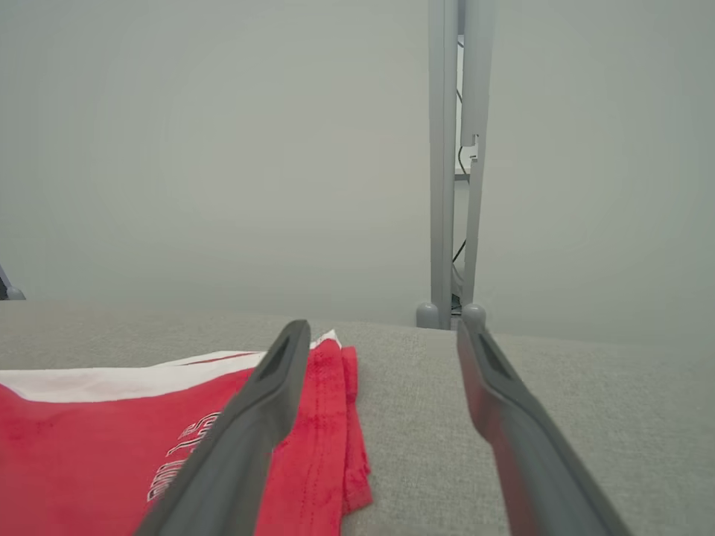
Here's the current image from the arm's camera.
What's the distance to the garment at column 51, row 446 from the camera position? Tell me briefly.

The garment at column 51, row 446 appears at a camera distance of 20.2 cm.

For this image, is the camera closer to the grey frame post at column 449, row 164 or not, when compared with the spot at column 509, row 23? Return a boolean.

false

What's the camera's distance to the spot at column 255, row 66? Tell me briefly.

The spot at column 255, row 66 appears at a camera distance of 54.5 cm.

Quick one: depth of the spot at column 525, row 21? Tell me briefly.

The z-distance from the camera to the spot at column 525, row 21 is 43.8 cm.

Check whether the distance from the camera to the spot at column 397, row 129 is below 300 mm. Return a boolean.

false

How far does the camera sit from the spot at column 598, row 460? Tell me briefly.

In this image, the depth of the spot at column 598, row 460 is roughly 17.9 cm.

